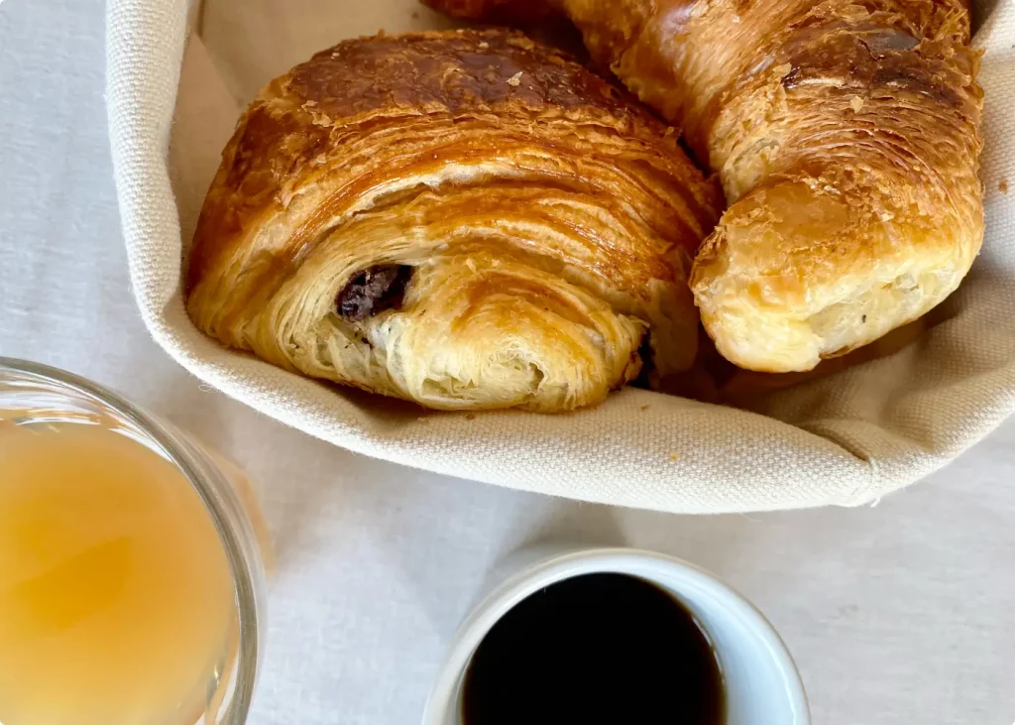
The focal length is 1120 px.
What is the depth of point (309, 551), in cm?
22.5
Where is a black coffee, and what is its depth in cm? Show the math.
Pixel: (595, 659)
Edges: (469, 665), (715, 655)
Size in the image = √((715 - 469)² + (665 - 655)²) = 246 px
True size ≈ 4.9 cm
Depth = focal length · true size / size in the image = 1120 · 4.9 / 246 = 22.3 cm
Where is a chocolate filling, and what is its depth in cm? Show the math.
Pixel: (373, 291)
Edges: (338, 310), (411, 269)
Size in the image = √((411 - 338)² + (310 - 269)²) = 84 px
True size ≈ 1.5 cm
Depth = focal length · true size / size in the image = 1120 · 1.5 / 84 = 20.0 cm
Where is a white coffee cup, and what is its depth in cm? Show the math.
Pixel: (690, 584)
Edges: (474, 608), (788, 651)
Size in the image = √((788 - 474)² + (651 - 608)²) = 317 px
True size ≈ 5.1 cm
Depth = focal length · true size / size in the image = 1120 · 5.1 / 317 = 18.0 cm
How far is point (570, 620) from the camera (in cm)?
22.4
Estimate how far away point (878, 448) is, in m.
0.186
